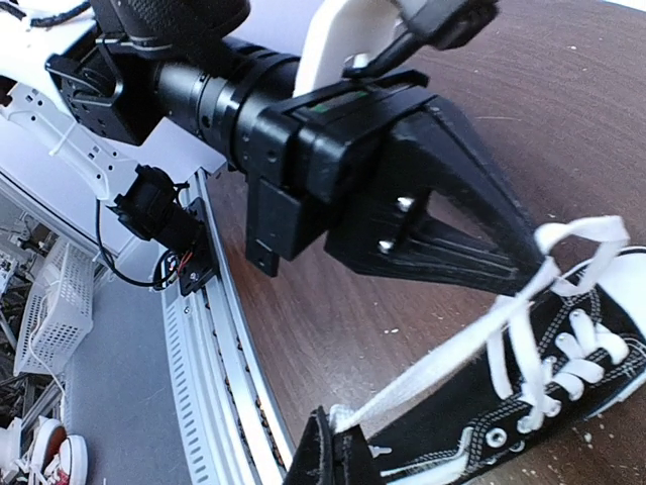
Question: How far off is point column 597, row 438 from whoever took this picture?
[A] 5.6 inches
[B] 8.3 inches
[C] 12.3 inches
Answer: A

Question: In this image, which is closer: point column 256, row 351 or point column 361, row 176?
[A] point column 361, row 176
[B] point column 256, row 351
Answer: A

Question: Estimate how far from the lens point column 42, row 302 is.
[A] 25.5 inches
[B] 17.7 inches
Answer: A

